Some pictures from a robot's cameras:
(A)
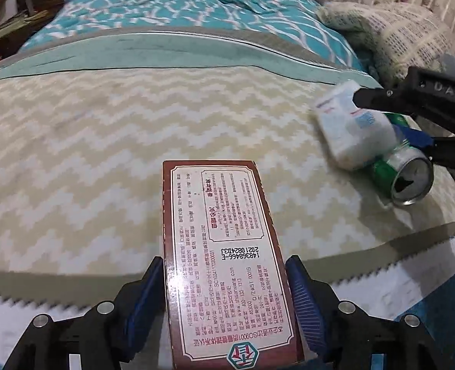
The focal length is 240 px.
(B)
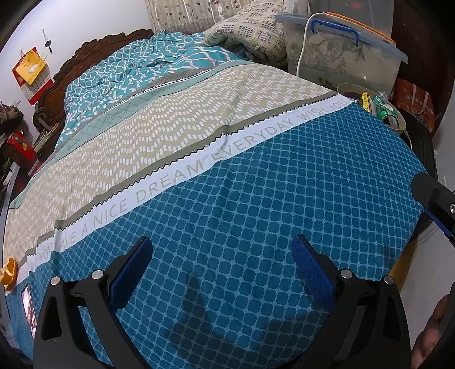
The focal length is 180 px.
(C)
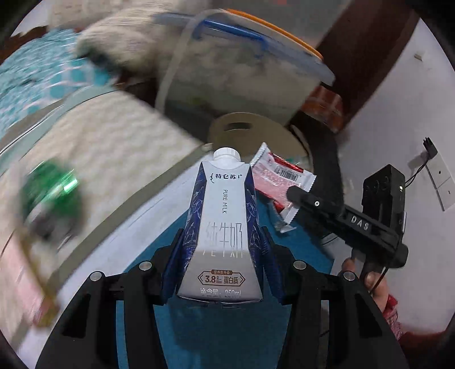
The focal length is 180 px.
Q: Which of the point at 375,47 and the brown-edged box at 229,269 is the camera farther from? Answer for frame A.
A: the point at 375,47
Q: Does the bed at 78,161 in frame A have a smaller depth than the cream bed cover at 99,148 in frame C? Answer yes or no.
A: yes
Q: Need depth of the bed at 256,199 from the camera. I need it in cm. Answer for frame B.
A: 18.0 cm
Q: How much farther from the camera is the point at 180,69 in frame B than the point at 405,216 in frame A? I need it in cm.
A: 33.5 cm
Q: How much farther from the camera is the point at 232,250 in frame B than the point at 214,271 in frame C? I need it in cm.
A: 6.8 cm
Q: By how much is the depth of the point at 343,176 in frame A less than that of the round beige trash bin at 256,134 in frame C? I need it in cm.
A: 20.3 cm
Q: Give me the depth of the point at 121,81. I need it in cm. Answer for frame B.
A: 79.6 cm
